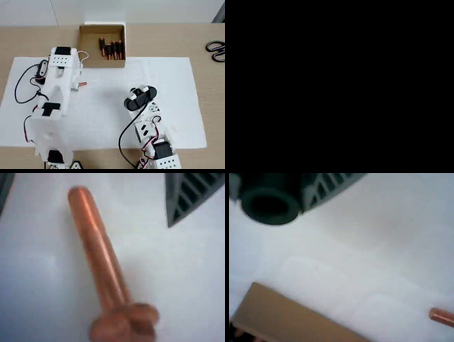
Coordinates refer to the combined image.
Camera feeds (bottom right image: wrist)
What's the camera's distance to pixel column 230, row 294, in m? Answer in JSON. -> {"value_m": 0.195}
